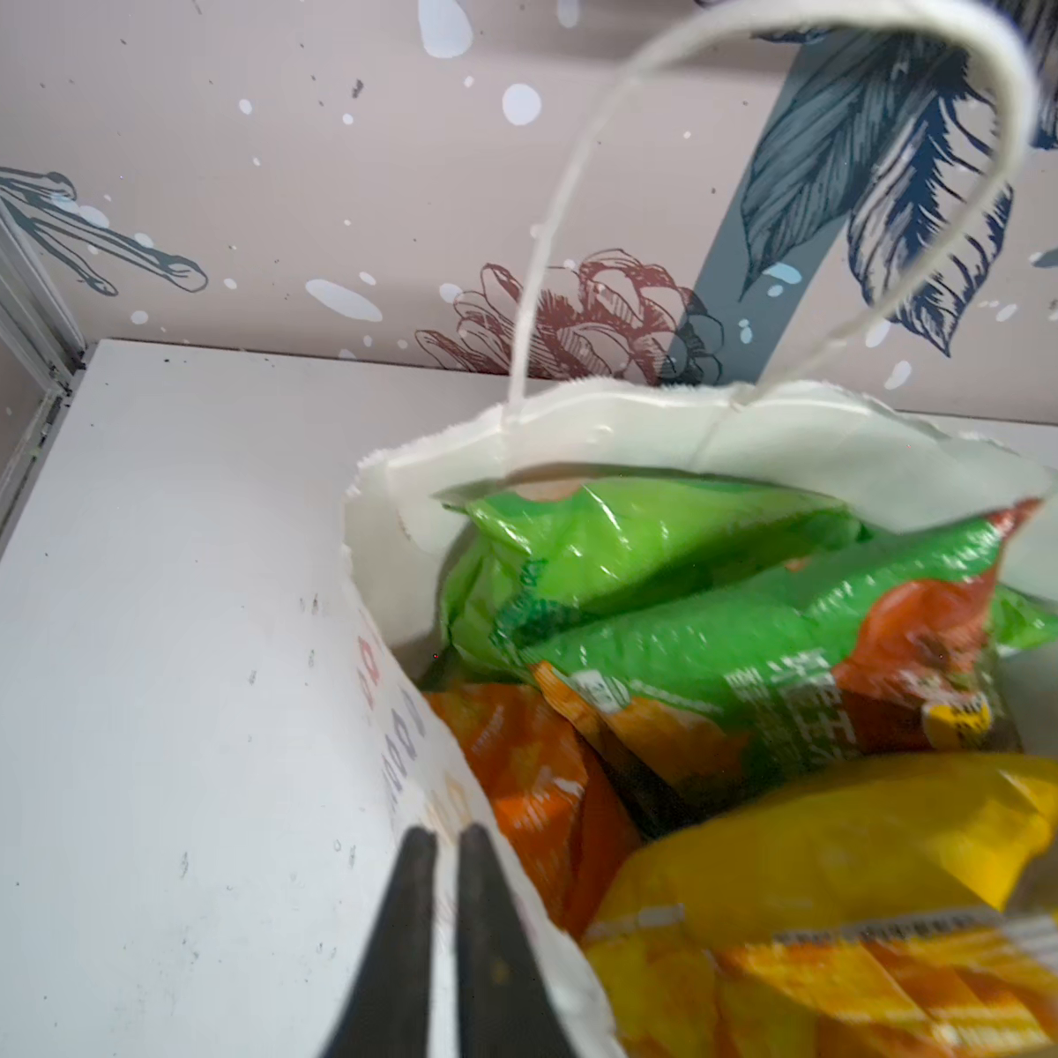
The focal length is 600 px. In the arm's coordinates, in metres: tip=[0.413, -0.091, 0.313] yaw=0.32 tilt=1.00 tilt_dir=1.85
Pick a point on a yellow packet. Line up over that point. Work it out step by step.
Yellow packet: pixel (994, 989)
Where the gripper would land: (441, 853)
Gap right in the image: about 0.101 m
Gap up in the image: about -0.020 m
Image right, in the arm's axes = (cos(yaw), sin(yaw)) = (cos(0.32), sin(0.32)) = (0.949, 0.315)
Image up, in the arm's axes = (-sin(yaw), cos(yaw)) = (-0.315, 0.949)
Move = gap right * image right + gap up * image up = 0.101 * (0.949, 0.315) + (-0.020) * (-0.315, 0.949) = (0.102, 0.013) m
New position = tip + move = (0.413, -0.091) + (0.102, 0.013) = (0.515, -0.078) m
Distance to move = sqrt(0.102^2 + 0.013^2) = 0.103 m
Lined up before the move (within 0.02 m)? 0.103 >= 0.02, so no
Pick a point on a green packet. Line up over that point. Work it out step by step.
Green packet: pixel (807, 666)
Where the gripper would land: (441, 853)
Gap right in the image: about 0.108 m
Gap up in the image: about 0.046 m
Image right, in the arm's axes = (cos(yaw), sin(yaw)) = (cos(0.32), sin(0.32)) = (0.949, 0.315)
Image up, in the arm's axes = (-sin(yaw), cos(yaw)) = (-0.315, 0.949)
Move = gap right * image right + gap up * image up = 0.108 * (0.949, 0.315) + 0.046 * (-0.315, 0.949) = (0.088, 0.078) m
New position = tip + move = (0.413, -0.091) + (0.088, 0.078) = (0.501, -0.013) m
Distance to move = sqrt(0.088^2 + 0.078^2) = 0.118 m
Lined up before the move (within 0.02 m)? 0.118 >= 0.02, so no
